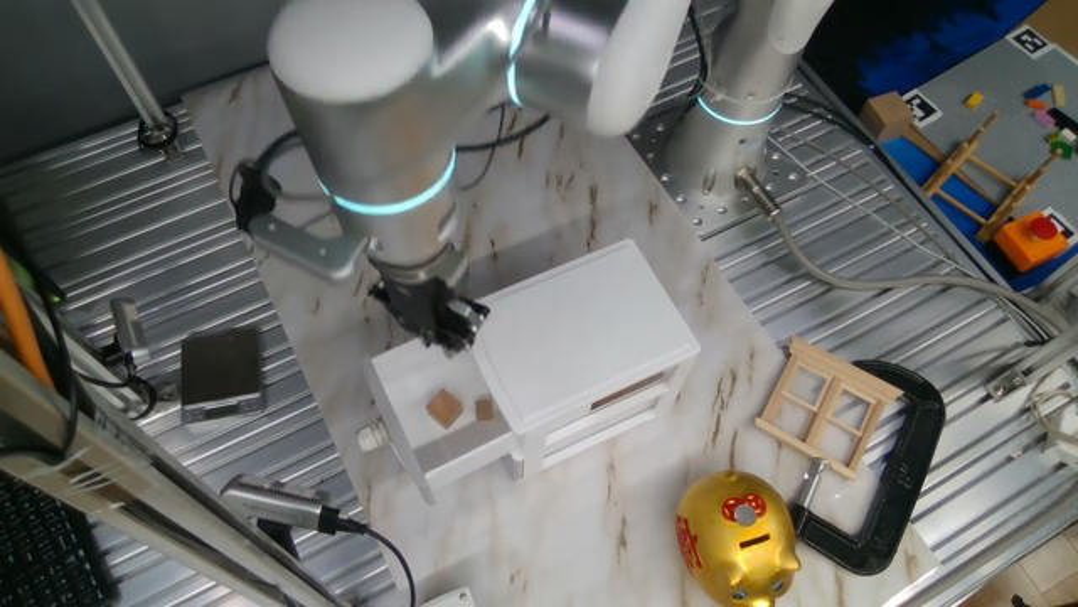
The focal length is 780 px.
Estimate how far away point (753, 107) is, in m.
1.051
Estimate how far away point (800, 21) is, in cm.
91.4
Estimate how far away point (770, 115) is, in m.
1.086
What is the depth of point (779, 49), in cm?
95.9
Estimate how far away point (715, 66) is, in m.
1.028
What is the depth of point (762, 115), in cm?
107.3
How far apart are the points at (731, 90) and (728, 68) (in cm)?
3.3
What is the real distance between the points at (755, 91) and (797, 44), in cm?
8.1
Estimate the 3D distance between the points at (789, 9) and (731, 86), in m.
0.155
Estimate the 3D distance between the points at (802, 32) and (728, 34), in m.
0.090
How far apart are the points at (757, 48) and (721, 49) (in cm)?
5.4
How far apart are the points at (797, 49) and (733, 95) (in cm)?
9.8
